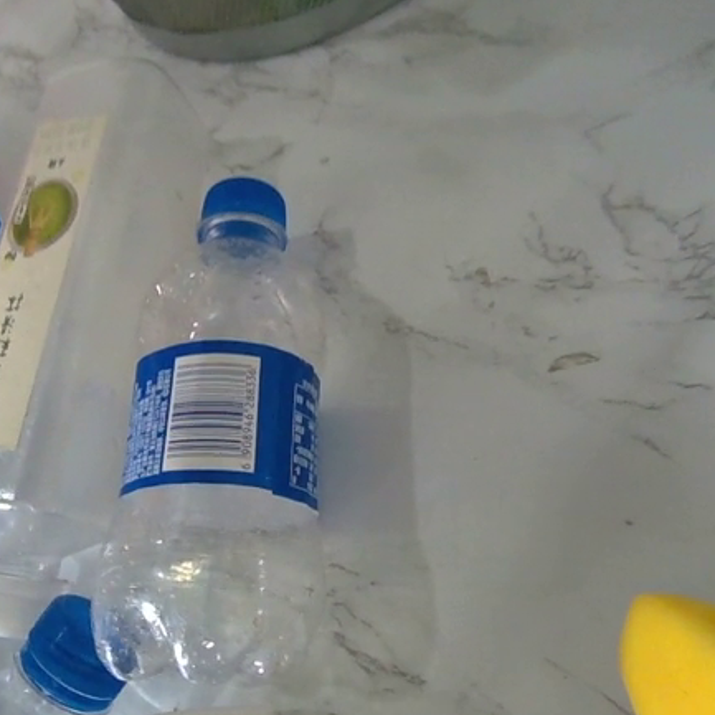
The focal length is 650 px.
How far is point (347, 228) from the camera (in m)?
0.25
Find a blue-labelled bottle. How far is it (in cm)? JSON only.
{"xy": [208, 593], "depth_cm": 16.0}
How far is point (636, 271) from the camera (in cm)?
20.4
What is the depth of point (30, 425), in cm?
19.3
